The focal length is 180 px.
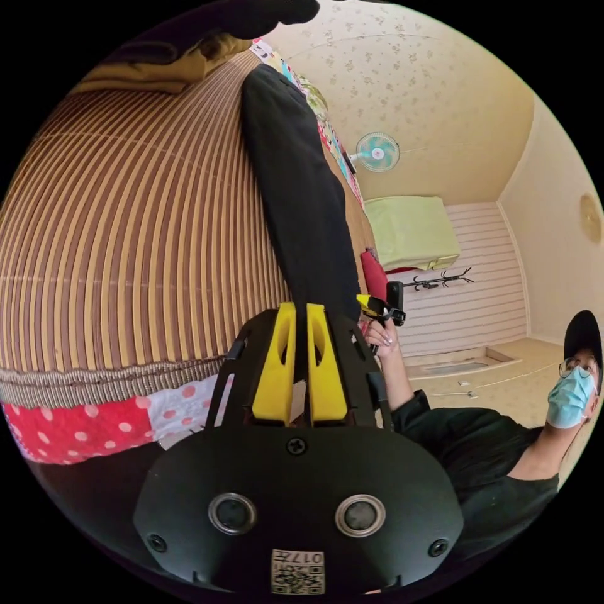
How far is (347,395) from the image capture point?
2.68 inches

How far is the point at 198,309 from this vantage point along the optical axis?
11.8 centimetres

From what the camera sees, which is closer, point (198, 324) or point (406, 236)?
point (198, 324)

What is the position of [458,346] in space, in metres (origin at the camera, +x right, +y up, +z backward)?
(2.300, -0.572, -2.032)

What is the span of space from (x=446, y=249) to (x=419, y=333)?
50.86 inches

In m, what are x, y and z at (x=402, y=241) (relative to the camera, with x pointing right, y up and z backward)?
(1.279, 0.882, -2.019)

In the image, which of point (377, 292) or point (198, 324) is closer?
point (198, 324)

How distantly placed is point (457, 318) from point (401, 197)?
75.39 inches

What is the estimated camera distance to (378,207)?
2.080 metres

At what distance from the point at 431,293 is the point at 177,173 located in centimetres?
290.9

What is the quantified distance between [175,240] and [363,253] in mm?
750

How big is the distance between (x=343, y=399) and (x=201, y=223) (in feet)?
0.522

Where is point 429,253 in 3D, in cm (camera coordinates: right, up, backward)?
(162.5, 71.7, -192.1)

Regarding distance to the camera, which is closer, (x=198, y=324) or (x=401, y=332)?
(x=198, y=324)

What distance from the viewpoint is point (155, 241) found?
0.298ft

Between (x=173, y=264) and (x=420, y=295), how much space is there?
2.870 metres

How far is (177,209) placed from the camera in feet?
0.340

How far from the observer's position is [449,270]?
6.730ft

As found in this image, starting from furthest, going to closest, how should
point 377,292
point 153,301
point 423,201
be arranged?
1. point 423,201
2. point 377,292
3. point 153,301

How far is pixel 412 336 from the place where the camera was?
2.453m

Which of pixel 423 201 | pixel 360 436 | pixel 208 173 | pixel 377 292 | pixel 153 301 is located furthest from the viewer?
pixel 423 201

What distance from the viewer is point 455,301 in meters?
2.038

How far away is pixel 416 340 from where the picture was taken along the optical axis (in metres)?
2.421
